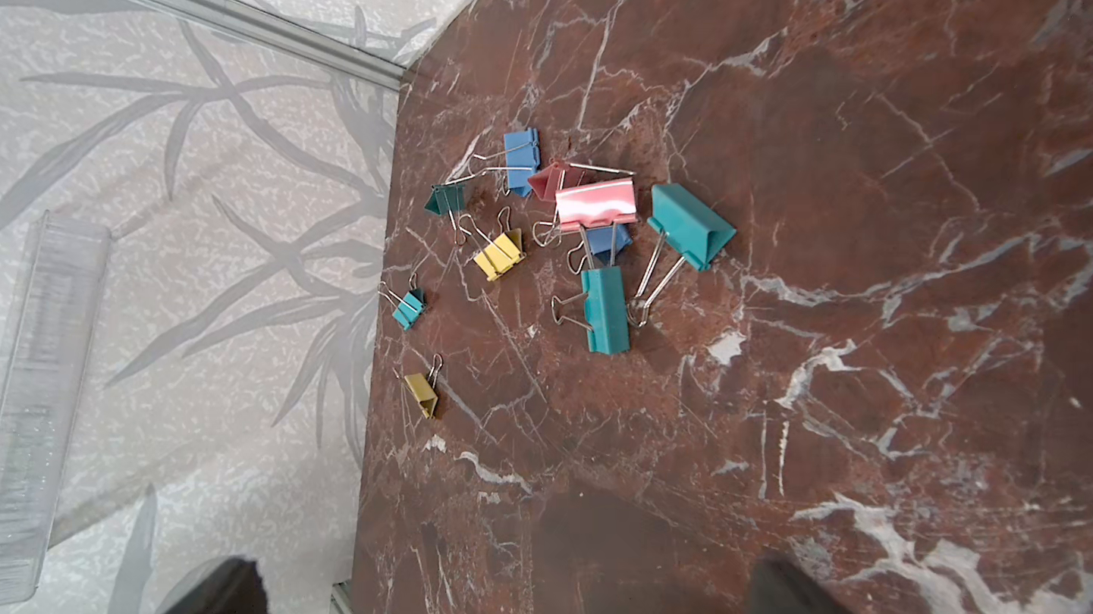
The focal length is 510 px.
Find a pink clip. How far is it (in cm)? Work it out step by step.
Location: (598, 204)
Endpoints: (557, 212), (635, 198)
Apparent size = sqrt((635 - 557)**2 + (212 - 198)**2) = 79 px
Real size ~ 5.1 cm
Distance from the camera = focal length * real size / apparent size = 510 * 5.1 / 79 = 32.9 cm
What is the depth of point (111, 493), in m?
0.62
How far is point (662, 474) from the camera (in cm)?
29.6
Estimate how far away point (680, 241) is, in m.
0.29
